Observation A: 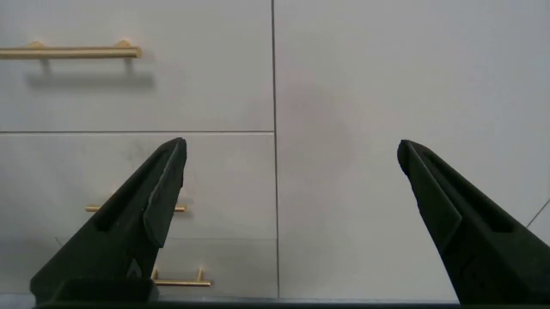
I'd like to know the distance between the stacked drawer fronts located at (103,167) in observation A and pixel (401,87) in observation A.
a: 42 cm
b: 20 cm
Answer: a: 42 cm
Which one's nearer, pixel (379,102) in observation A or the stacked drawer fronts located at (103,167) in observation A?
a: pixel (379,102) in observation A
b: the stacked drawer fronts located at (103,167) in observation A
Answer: a: pixel (379,102) in observation A
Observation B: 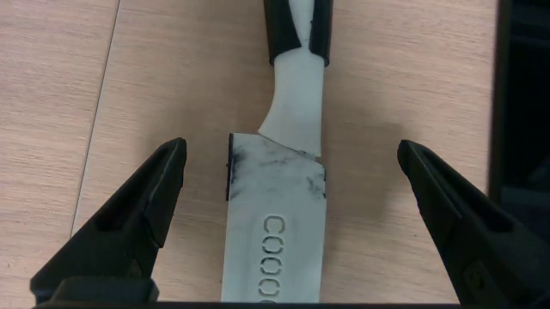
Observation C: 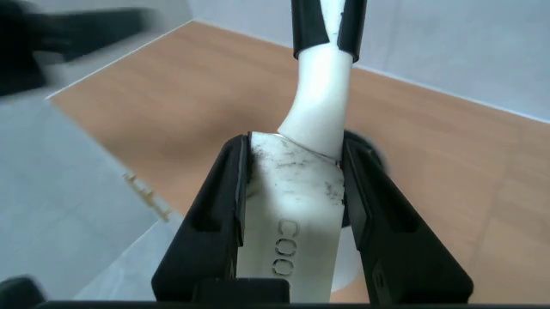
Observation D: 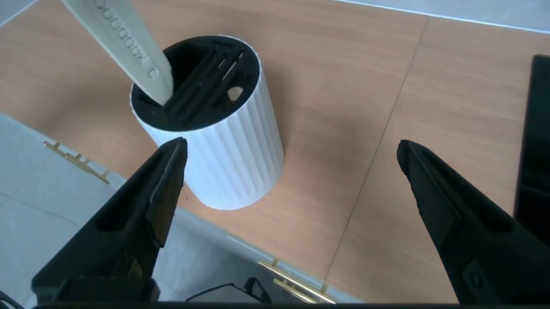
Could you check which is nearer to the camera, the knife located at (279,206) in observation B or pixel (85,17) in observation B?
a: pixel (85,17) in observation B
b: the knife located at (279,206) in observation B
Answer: b: the knife located at (279,206) in observation B
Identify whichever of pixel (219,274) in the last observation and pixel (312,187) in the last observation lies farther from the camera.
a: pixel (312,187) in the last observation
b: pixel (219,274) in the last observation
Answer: b: pixel (219,274) in the last observation
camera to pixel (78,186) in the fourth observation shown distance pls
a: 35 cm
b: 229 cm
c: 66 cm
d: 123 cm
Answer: d: 123 cm
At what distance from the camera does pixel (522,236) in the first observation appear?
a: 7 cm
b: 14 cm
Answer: a: 7 cm
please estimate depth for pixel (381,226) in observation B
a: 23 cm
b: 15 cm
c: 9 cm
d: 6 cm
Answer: b: 15 cm
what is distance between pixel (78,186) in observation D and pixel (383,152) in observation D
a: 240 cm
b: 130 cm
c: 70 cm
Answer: b: 130 cm
